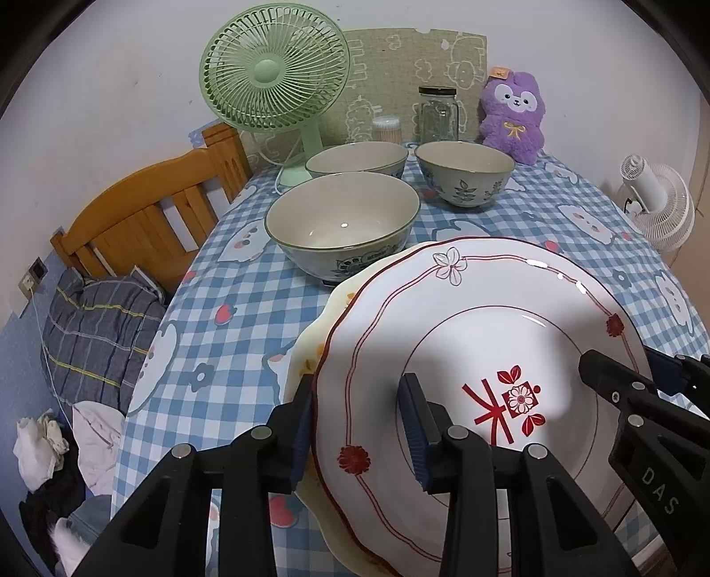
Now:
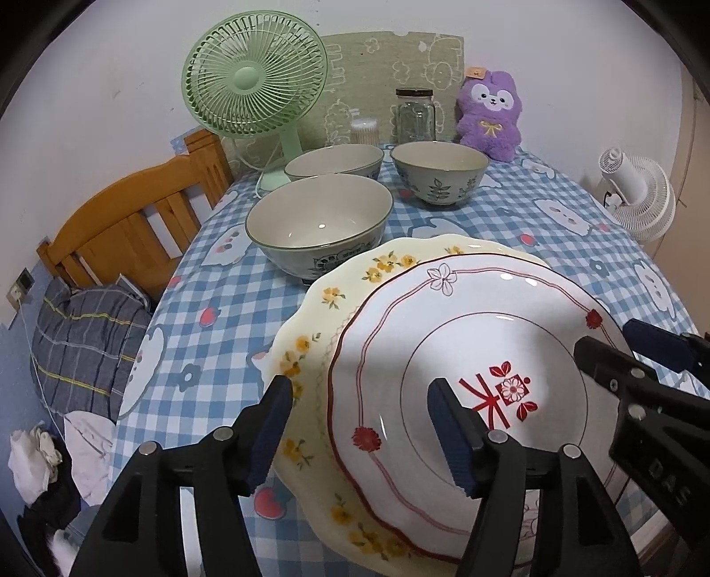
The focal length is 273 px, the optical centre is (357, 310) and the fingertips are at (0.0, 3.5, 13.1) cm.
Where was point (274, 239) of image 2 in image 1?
[295, 238]
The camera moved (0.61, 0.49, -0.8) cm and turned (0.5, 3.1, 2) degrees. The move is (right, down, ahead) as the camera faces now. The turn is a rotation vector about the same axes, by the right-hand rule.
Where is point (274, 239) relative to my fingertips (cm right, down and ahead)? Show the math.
In image 1: (295, 238)
Lens distortion: small
Corrected for the turn = (295, 238) rotated by (-0.5, -3.1, -2) degrees = (277, 242)
Parallax in x = 277 - 274 = 3 px, too small to triangulate
Estimated depth: about 22.8 cm
Right of the camera: about -7.4 cm
Down from the camera: about -6.2 cm
Offset = (right, down, depth) - fingertips = (-7.4, -6.2, 22.8) - (0.0, 3.5, 13.1) = (-7.4, -9.7, 9.7) cm
Would closing now pinch that exact spot? no
